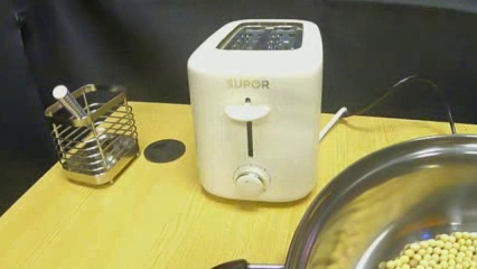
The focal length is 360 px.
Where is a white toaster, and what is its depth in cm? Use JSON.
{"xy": [255, 66], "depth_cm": 26.9}
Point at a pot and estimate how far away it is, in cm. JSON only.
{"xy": [450, 184], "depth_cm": 23.4}
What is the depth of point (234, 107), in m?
0.278
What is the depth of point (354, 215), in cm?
21.1
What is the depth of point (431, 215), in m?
0.237
